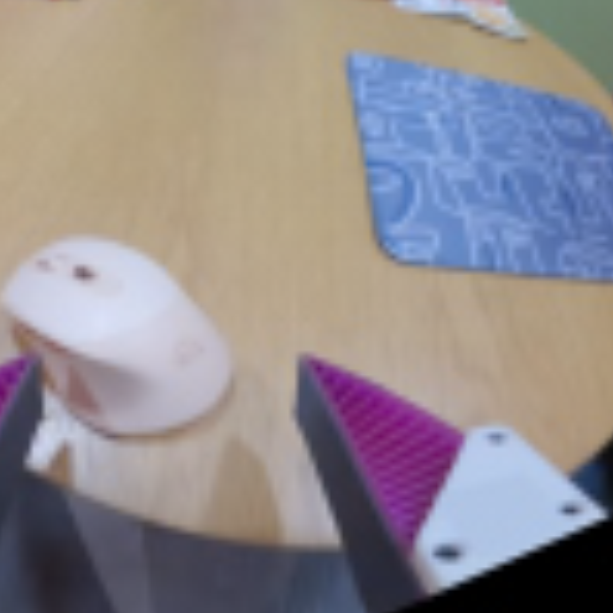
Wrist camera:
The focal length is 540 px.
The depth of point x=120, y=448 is 21.4 centimeters.
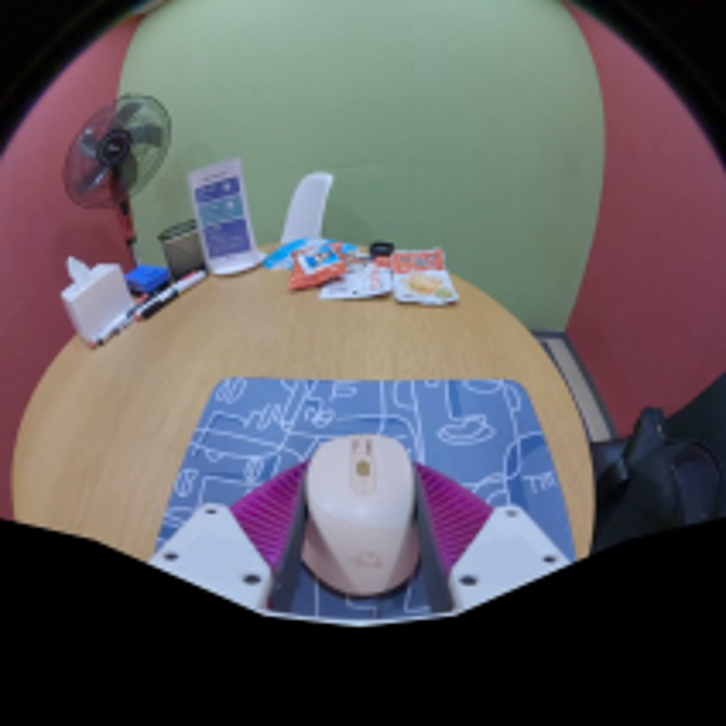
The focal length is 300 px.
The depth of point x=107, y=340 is 34.8 centimeters.
